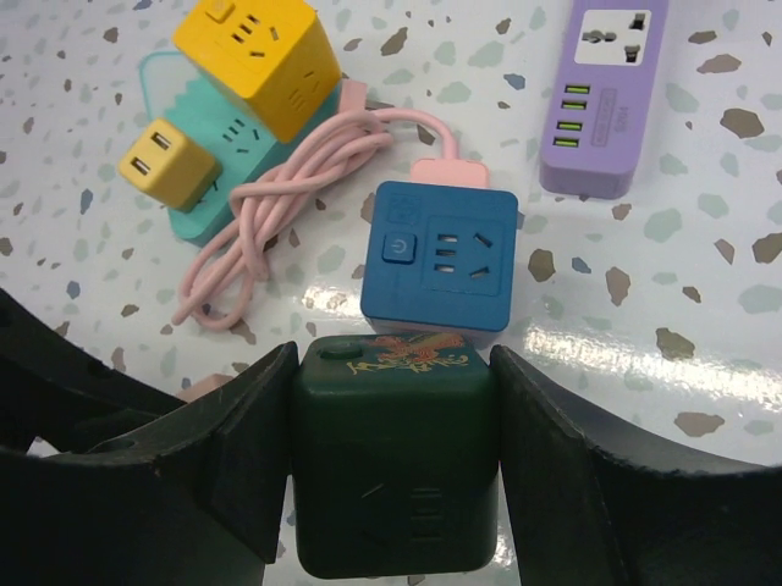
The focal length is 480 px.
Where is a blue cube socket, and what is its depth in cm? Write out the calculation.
Position in the image: (438, 274)
Endpoints: (367, 252), (513, 264)
Size in the image = sqrt((513 - 367)^2 + (264 - 252)^2) = 146 px
Physical size: about 5.9 cm
Distance = focal length * physical size / size in the image = 480 * 5.9 / 146 = 19.4 cm
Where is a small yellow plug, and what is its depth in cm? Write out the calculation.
Position in the image: (166, 164)
Endpoints: (136, 142), (203, 193)
Size in the image = sqrt((203 - 136)^2 + (193 - 142)^2) = 84 px
Physical size: about 4.6 cm
Distance = focal length * physical size / size in the image = 480 * 4.6 / 84 = 26.3 cm
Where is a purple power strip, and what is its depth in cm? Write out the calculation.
Position in the image: (595, 125)
Endpoints: (555, 85), (649, 103)
Size in the image = sqrt((649 - 555)^2 + (103 - 85)^2) = 96 px
Physical size: about 4.8 cm
Distance = focal length * physical size / size in the image = 480 * 4.8 / 96 = 24.0 cm
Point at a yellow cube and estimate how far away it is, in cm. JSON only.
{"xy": [264, 51], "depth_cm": 24.3}
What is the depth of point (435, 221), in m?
0.20
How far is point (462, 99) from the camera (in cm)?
30.6
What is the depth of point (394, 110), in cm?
29.0
